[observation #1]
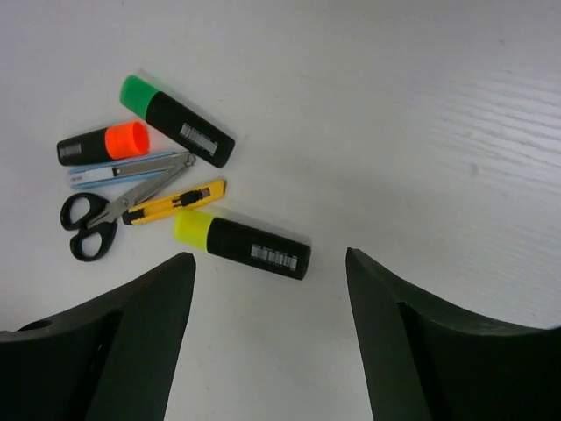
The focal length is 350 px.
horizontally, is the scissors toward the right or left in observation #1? left
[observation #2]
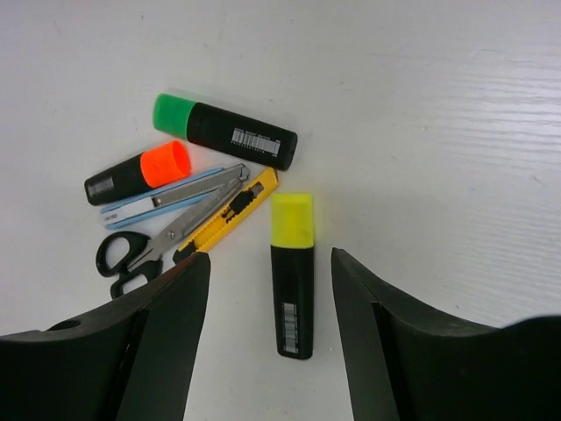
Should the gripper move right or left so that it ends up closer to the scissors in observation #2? left
